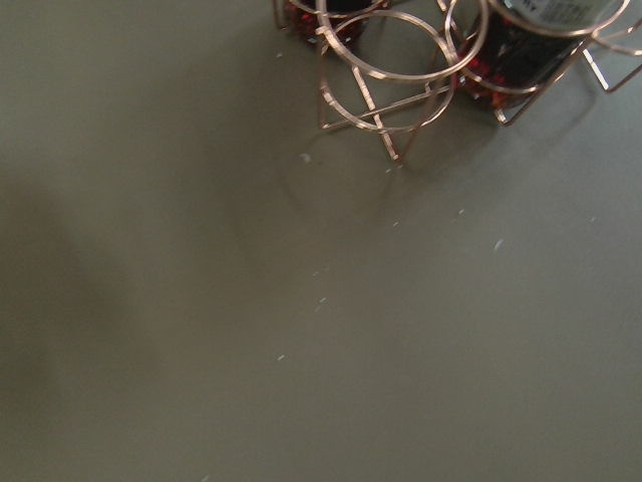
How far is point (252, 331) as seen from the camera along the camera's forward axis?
30.1cm

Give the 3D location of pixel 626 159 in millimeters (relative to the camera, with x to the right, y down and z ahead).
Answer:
(213, -59, 325)

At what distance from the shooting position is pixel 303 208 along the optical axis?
1.050 feet

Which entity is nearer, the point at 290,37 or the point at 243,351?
the point at 243,351

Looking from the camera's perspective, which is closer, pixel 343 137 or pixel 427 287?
pixel 427 287

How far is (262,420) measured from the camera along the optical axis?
0.290 metres

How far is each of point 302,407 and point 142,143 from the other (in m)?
0.213

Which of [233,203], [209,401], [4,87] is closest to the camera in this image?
[209,401]

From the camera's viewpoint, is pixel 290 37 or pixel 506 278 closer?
pixel 506 278

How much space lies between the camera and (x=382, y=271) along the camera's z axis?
0.310 m

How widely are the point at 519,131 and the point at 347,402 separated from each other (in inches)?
8.64

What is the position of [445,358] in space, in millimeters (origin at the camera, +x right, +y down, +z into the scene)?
(79, 74, 298)

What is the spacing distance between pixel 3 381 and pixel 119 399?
0.077 meters

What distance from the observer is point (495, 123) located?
0.328 metres

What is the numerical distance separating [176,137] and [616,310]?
322 mm

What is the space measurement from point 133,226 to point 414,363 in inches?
8.19

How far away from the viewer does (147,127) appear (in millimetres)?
336

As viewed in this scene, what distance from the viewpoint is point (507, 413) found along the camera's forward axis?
0.957ft

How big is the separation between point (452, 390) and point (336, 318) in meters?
0.085

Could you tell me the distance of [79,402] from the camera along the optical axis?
29.7 centimetres

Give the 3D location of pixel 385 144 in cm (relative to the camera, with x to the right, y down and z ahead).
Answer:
(4.5, -7.0, 32.9)

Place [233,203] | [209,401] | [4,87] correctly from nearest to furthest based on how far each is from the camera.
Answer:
[209,401] < [233,203] < [4,87]

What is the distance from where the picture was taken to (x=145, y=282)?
0.310 metres
